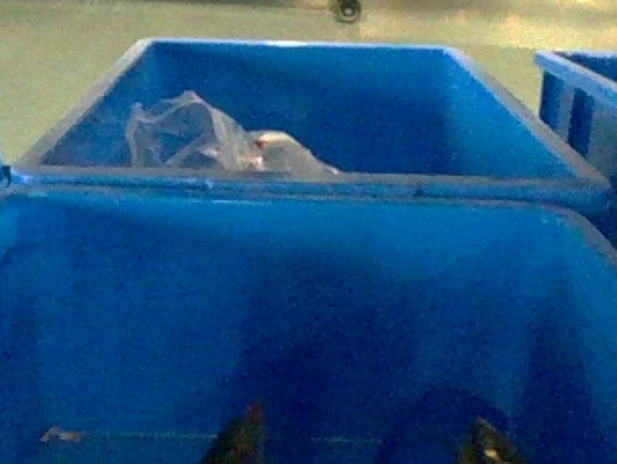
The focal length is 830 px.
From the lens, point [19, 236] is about forty-four centimetres away.
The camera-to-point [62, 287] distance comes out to forty-six centimetres.
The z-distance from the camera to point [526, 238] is forty-five centimetres.
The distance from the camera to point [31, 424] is forty-six centimetres.
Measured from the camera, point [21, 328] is forty-five centimetres away.
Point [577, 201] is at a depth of forty-seven centimetres.
